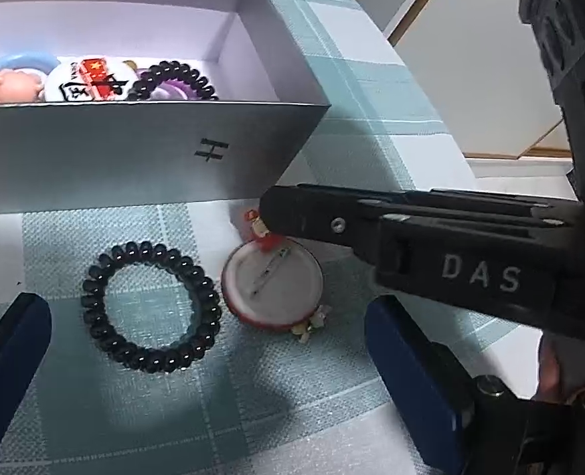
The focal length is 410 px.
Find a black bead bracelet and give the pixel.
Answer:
[150,308]

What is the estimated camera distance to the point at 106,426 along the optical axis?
122 mm

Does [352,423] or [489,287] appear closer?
[489,287]

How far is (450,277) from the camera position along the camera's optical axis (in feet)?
0.29

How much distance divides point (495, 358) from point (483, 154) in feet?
2.86

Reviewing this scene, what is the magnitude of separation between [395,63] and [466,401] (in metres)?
0.30

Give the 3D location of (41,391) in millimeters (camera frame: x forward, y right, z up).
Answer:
(116, -83, -56)

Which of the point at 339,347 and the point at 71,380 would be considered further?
the point at 339,347

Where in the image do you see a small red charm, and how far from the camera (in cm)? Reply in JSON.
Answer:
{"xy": [252, 222], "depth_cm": 18.0}

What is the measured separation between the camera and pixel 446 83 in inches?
23.32

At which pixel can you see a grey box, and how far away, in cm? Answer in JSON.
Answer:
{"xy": [47, 157], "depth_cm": 11.5}

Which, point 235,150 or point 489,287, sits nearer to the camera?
point 489,287

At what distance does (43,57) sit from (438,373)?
0.21 meters

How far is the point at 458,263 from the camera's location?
0.09m

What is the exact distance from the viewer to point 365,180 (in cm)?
23.3

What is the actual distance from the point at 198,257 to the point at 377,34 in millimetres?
275

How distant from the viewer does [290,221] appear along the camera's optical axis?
0.517 feet

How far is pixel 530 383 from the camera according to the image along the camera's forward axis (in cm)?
22.6

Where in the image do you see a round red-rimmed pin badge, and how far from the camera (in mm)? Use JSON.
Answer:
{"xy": [272, 286], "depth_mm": 172}

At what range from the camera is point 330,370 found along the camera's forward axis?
17.1 centimetres

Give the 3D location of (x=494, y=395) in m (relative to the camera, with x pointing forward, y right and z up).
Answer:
(0.078, 0.046, -0.035)
